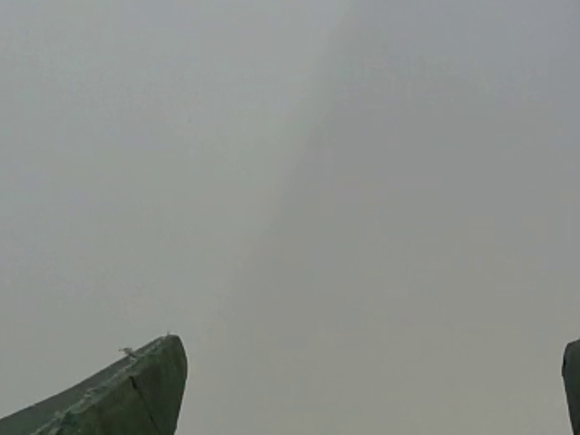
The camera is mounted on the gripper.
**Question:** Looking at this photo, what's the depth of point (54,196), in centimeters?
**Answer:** 32.3 cm

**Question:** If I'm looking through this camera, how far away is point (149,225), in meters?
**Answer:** 0.353 m

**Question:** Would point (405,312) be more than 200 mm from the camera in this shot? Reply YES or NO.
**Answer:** YES

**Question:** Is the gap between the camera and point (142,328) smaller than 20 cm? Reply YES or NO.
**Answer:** NO

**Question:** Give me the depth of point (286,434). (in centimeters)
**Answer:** 39.5 cm

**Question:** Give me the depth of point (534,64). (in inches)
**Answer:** 25.1 in

